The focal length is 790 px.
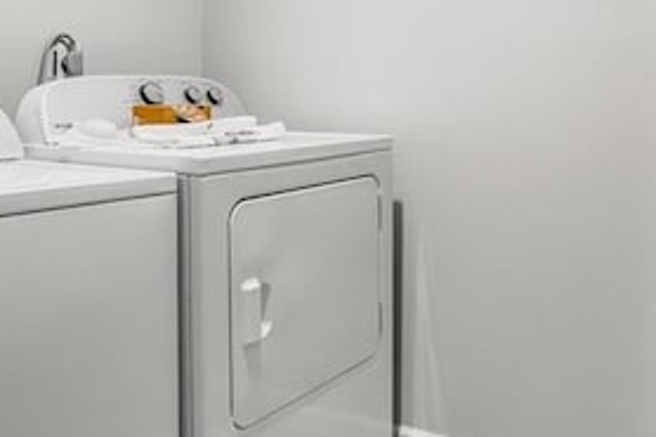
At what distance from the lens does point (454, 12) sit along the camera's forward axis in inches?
83.3

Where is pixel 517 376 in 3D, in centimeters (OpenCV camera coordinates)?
(52, 42, 216)

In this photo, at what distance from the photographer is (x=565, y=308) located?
2050 millimetres

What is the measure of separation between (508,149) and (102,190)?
1.10 m

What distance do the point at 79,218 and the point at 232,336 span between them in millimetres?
463

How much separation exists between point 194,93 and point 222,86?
15cm

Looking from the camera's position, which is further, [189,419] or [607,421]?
[607,421]

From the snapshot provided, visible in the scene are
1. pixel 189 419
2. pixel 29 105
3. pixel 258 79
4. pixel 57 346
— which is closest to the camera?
pixel 57 346

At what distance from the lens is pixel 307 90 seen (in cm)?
245

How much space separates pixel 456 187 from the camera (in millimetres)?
2193

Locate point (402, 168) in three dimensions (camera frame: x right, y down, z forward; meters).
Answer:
(0.22, -0.15, 2.30)

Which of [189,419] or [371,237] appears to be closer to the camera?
[189,419]

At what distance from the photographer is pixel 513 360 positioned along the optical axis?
7.08 feet

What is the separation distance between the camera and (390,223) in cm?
225

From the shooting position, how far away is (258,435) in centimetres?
182

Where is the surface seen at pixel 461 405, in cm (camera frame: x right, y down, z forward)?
(38, 52, 227)

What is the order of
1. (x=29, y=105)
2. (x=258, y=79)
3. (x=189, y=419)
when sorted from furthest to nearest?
(x=258, y=79) → (x=29, y=105) → (x=189, y=419)

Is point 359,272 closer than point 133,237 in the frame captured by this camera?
No

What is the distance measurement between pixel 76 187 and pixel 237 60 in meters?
1.30

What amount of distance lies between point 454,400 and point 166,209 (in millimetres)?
1113

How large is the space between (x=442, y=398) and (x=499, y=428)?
0.60 ft

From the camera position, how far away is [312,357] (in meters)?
1.96

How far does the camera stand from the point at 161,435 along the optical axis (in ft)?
5.29
